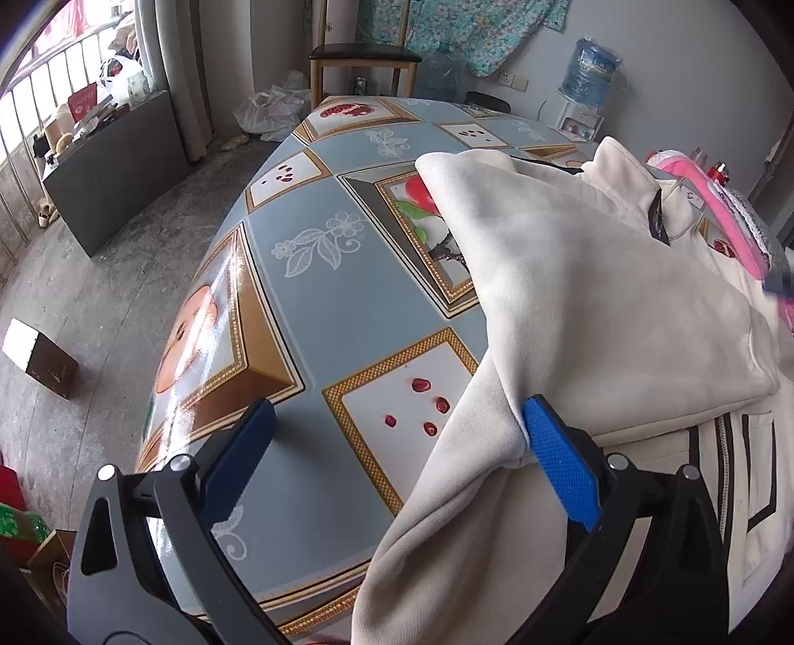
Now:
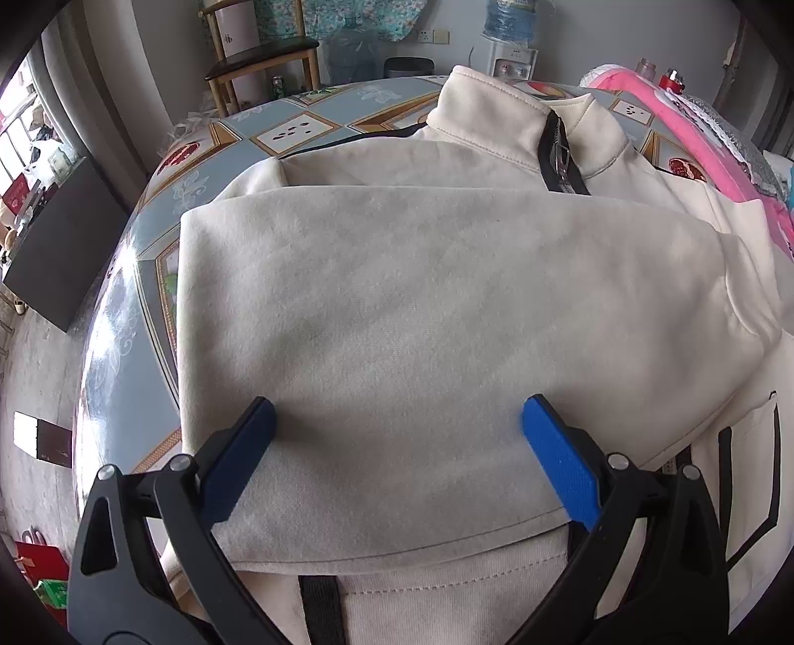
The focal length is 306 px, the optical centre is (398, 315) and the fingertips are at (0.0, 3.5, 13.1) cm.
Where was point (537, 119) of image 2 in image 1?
[651, 192]
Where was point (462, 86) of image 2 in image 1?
[612, 153]
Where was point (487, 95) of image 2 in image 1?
[626, 166]
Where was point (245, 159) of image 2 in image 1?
[440, 139]
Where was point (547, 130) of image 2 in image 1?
[654, 200]
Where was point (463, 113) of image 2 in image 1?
[611, 174]
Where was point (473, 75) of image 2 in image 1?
[618, 147]
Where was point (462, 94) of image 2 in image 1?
[612, 160]
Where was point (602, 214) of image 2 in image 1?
[687, 269]
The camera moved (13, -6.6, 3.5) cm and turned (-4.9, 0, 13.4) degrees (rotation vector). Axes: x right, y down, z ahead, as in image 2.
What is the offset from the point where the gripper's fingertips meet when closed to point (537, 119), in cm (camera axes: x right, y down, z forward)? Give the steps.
Match in image 1: (651, 192)
Lens distortion: too large to triangulate
Estimated depth ~ 17.1 cm
Right of the camera ~ 10.1 cm
Down from the camera ~ -14.2 cm
Offset = (right, down, depth) - fingertips = (10.1, -14.2, 17.1) - (0.0, 3.5, 13.1) = (10.1, -17.7, 4.0) cm
Between the fingers? no
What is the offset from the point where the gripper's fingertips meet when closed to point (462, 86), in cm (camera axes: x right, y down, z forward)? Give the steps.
Match in image 1: (612, 153)
Lens distortion: too large to triangulate
Estimated depth ~ 17.5 cm
Right of the camera ~ 4.7 cm
Down from the camera ~ -16.9 cm
Offset = (right, down, depth) - fingertips = (4.7, -16.9, 17.5) - (0.0, 3.5, 13.1) = (4.7, -20.4, 4.4) cm
Between the fingers? no
